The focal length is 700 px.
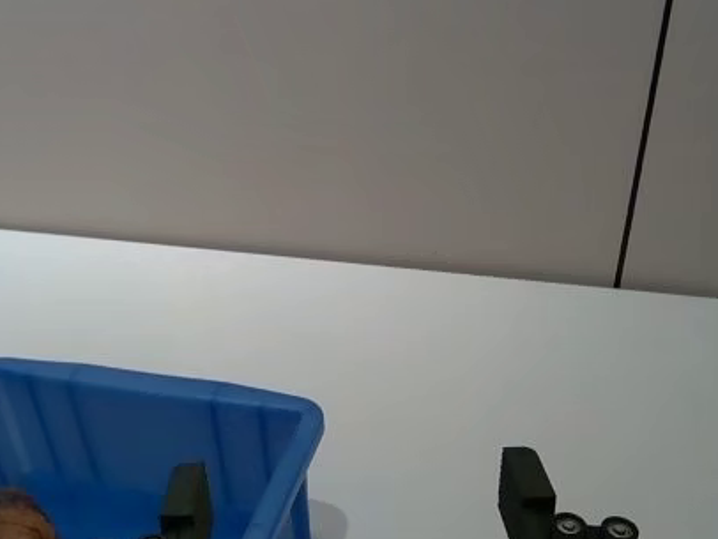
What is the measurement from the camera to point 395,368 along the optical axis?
44.5 centimetres

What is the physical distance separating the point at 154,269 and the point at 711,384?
0.407 m

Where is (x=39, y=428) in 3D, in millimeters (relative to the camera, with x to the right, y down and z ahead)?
(-161, 80, 342)

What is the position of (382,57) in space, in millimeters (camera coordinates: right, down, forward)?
(16, -147, 489)

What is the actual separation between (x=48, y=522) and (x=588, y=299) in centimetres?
37.8

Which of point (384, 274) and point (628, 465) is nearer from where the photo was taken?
point (628, 465)

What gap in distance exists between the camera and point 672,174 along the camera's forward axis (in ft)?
1.567

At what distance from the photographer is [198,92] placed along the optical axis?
0.533 meters

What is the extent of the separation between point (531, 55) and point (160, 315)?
1.026ft

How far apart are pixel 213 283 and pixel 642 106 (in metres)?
0.328

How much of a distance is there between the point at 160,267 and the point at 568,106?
33.1 cm

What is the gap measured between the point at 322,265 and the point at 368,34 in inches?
7.00

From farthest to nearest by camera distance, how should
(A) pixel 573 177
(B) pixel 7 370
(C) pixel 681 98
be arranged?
(A) pixel 573 177, (C) pixel 681 98, (B) pixel 7 370

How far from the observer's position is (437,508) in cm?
34.8

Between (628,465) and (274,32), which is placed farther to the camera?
(274,32)

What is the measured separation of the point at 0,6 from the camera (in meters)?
0.535

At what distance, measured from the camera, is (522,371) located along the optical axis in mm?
438

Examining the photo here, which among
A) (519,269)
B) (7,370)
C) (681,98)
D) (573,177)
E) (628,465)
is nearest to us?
(7,370)

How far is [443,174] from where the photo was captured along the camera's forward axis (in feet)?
1.703

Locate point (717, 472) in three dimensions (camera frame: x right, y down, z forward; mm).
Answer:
(187, 107, 365)

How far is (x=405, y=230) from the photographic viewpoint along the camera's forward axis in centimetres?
54.9

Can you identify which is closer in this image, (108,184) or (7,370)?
(7,370)

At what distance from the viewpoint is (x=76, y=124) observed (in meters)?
0.572
